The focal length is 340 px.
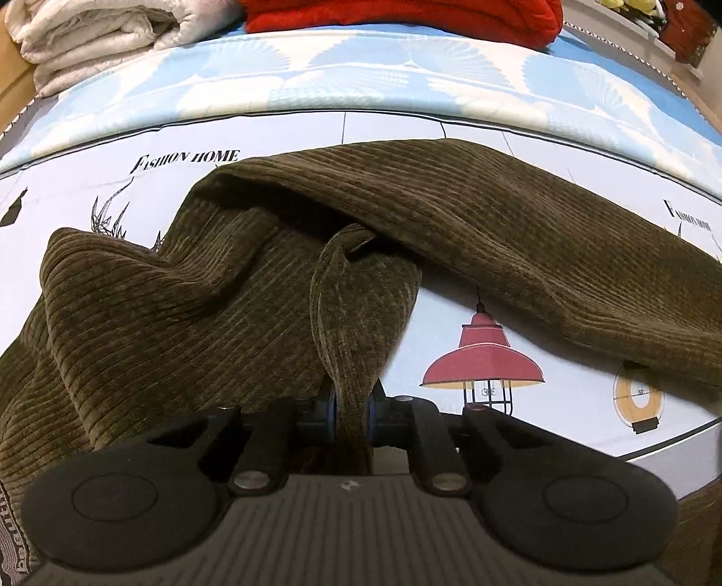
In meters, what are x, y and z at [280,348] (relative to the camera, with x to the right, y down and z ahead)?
(-0.037, 0.024, 0.167)

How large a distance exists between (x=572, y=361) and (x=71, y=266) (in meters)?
0.296

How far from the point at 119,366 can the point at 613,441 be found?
299 millimetres

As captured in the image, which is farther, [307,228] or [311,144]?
[311,144]

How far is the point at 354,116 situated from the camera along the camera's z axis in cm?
29.9

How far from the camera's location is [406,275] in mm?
185

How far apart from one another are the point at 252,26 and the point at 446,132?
42.8cm

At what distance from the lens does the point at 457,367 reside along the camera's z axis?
19.1 cm

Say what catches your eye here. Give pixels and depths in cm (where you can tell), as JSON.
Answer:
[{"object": "red knit garment", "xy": [406, 17], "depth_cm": 41.3}, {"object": "light blue cover", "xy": [361, 76], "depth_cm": 33.2}, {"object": "printed bedsheet", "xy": [563, 405], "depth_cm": 17.8}, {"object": "folded white blanket", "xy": [99, 35]}]

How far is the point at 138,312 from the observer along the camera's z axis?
0.139m

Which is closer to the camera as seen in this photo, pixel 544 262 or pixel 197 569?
pixel 197 569

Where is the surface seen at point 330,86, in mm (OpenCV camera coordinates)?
(-24, -237, 318)

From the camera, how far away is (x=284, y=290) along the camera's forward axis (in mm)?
180

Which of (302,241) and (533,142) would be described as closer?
(302,241)

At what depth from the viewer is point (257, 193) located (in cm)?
18.9

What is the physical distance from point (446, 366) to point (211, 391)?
0.431 feet

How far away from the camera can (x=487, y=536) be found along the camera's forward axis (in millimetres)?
43

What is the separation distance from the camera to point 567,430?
0.560 feet
